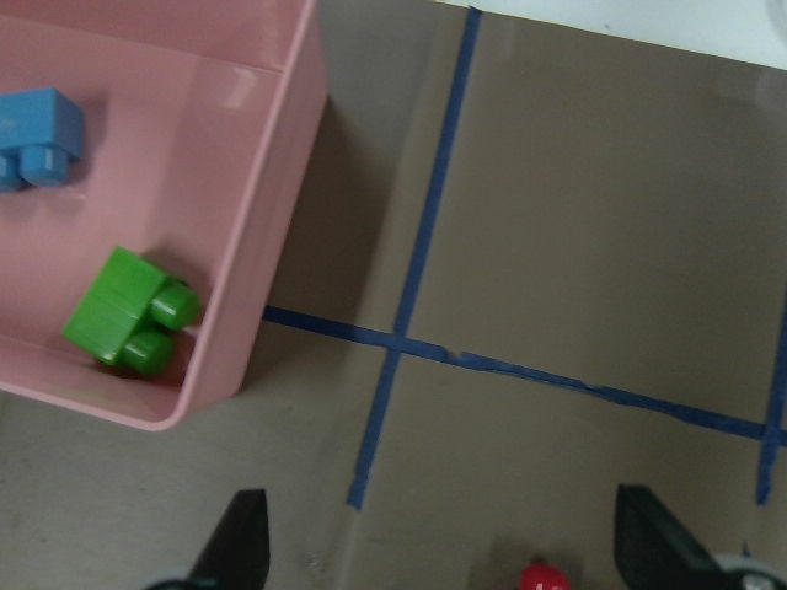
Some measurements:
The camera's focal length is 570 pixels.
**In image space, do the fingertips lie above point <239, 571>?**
Yes.

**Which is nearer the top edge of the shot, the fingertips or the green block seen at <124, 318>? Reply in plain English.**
The green block seen at <124, 318> is nearer the top of the shot than the fingertips.

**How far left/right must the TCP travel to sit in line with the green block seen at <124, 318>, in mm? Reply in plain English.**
The side offset from the fingertips to the green block seen at <124, 318> works out to 174 mm to the left.

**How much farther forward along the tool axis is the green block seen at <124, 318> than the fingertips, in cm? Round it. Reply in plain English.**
The fingertips would draw level with the green block seen at <124, 318> after a forward move of 18 cm.

